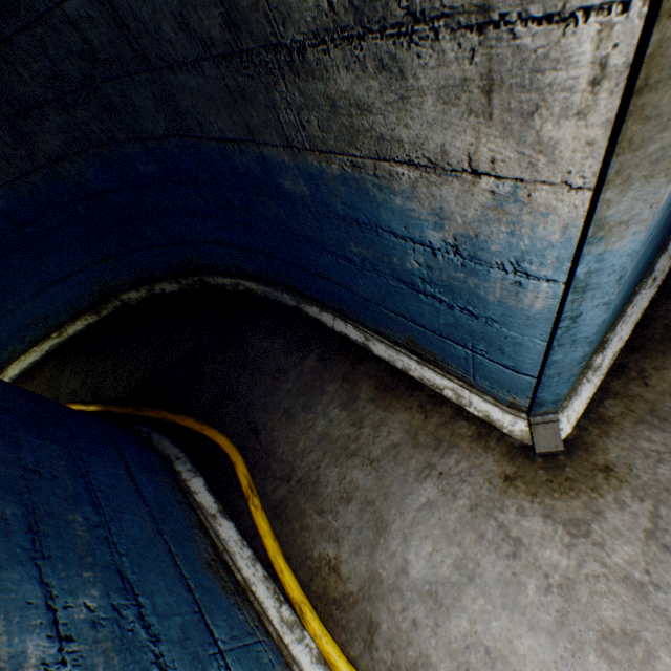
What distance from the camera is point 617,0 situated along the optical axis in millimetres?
537

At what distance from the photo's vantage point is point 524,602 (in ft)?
5.21

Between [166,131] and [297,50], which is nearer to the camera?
[297,50]

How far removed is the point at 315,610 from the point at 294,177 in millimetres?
2260

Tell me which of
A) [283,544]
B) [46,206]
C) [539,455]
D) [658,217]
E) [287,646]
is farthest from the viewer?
[46,206]

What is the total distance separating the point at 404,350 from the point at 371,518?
1080mm

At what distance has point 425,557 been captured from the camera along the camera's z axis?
1810 millimetres

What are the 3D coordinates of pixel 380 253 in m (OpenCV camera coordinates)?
(0.21, -0.39, 1.60)

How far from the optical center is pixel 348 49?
910 mm

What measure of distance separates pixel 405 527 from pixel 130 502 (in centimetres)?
149

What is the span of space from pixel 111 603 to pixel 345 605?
117 cm

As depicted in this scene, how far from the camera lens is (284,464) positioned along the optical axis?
2365 millimetres

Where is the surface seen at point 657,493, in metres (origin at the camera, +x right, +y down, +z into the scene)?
(1.58, 0.77, 1.64)

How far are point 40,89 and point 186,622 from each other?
11.0 feet

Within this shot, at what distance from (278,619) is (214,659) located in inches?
22.5

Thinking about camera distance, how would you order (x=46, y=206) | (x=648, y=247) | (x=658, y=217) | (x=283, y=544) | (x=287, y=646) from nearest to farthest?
(x=658, y=217), (x=648, y=247), (x=287, y=646), (x=283, y=544), (x=46, y=206)

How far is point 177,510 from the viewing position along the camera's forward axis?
203cm

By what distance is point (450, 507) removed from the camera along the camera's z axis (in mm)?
1896

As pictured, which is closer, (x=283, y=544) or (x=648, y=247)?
(x=648, y=247)

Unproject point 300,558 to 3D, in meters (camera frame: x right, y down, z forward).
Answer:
(-0.21, 1.33, 2.01)

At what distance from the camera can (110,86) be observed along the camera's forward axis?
203 cm

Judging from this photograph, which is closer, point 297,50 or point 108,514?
point 297,50

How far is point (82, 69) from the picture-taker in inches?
80.4
